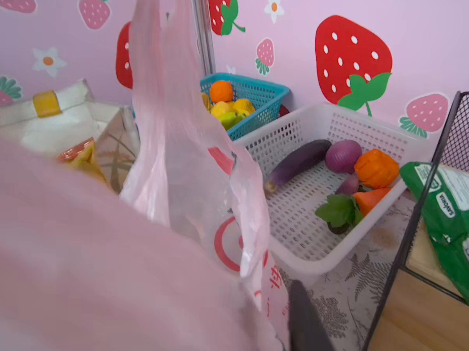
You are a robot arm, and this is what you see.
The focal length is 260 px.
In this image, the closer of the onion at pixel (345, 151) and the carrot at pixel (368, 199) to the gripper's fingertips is the carrot.
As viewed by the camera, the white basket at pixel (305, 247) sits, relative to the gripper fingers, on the right.
